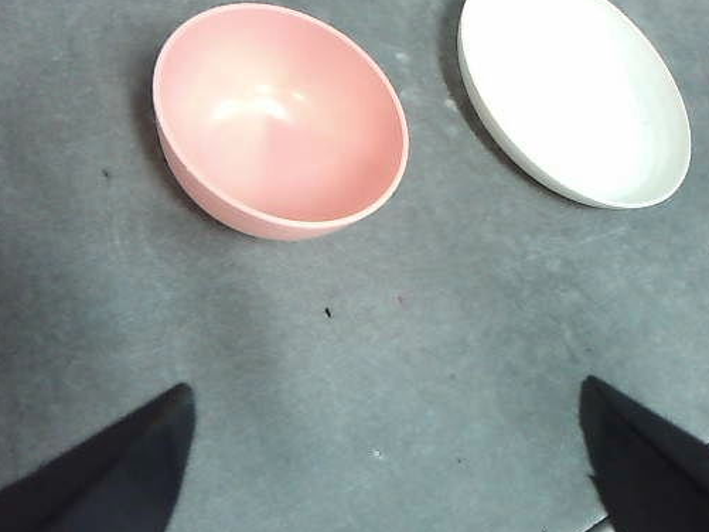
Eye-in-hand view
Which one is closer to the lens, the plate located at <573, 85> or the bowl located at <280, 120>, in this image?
The bowl
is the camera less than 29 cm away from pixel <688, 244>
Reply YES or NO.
NO
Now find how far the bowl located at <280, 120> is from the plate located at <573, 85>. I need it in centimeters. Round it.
Approximately 25 cm
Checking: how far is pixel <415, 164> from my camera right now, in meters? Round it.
Approximately 0.39 m
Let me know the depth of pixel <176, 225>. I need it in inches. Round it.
Approximately 12 in
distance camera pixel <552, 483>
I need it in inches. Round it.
Approximately 13 in
